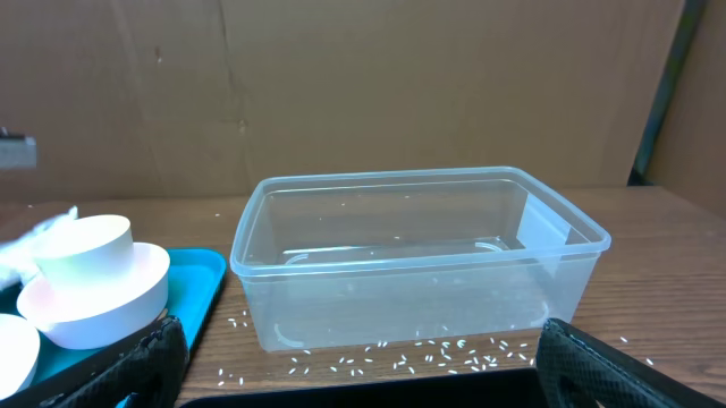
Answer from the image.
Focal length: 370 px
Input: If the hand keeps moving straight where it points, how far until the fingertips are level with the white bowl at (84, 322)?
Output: 15.3 centimeters.
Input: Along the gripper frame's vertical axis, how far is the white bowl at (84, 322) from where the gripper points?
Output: 13.9 centimeters down.
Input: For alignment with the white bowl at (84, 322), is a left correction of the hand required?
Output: Yes.
